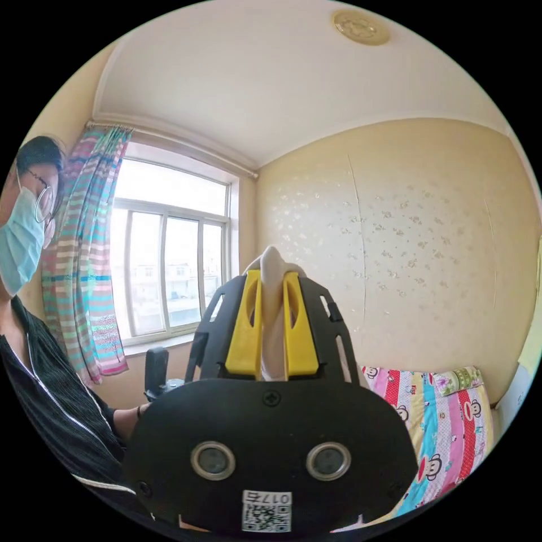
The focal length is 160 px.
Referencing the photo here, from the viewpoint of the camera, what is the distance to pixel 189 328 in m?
1.423

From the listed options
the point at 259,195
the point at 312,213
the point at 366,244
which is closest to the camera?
the point at 366,244

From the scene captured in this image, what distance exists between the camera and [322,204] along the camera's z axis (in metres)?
1.337

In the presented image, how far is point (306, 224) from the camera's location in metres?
1.456

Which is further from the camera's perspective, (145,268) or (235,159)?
(235,159)

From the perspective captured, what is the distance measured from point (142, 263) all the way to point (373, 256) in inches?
76.04

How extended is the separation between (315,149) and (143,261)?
2013mm

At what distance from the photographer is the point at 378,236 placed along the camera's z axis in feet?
3.413

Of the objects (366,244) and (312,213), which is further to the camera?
(312,213)

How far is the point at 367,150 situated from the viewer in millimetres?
980

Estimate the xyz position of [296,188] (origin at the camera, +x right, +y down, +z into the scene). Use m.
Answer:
(0.266, -0.917, 1.511)

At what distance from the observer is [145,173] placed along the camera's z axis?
105.9 cm

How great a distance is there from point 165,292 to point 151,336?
0.429 m

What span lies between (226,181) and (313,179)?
3.504 ft

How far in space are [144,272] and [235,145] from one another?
1.648 metres

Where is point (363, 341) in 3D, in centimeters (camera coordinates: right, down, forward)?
(77.6, 55.1, 112.3)

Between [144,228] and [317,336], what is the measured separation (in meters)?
1.624

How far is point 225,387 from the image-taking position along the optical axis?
1.83 inches

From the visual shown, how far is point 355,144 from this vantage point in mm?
1040

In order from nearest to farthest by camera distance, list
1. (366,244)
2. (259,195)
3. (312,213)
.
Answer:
(366,244) < (312,213) < (259,195)

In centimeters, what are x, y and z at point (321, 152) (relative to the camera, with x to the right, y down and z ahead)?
(51.9, -125.9, 127.9)

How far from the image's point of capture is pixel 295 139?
1341mm

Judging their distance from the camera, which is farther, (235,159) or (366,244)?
(235,159)
